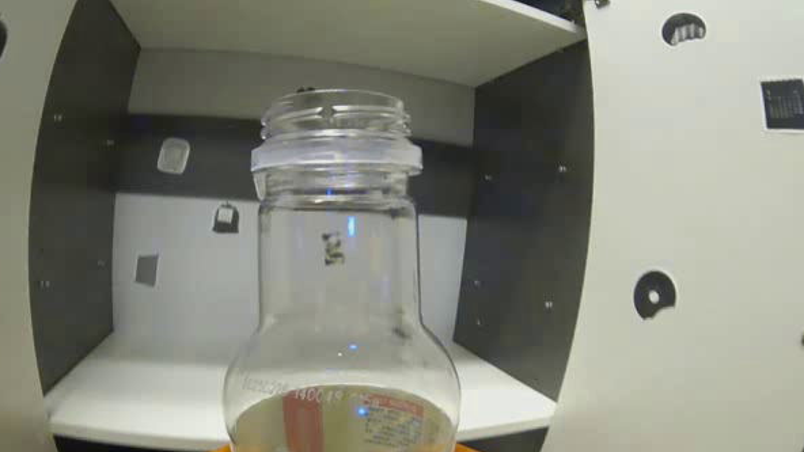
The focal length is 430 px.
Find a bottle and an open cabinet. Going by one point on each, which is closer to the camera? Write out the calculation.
Bottle: at (341, 371), depth ≈ 9.2 cm
Open cabinet: at (322, 4), depth ≈ 37.4 cm
Compare the depths: 9.2 < 37.4
Answer: bottle
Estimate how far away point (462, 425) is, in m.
0.34
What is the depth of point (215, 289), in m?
0.53
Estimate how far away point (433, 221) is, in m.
0.60
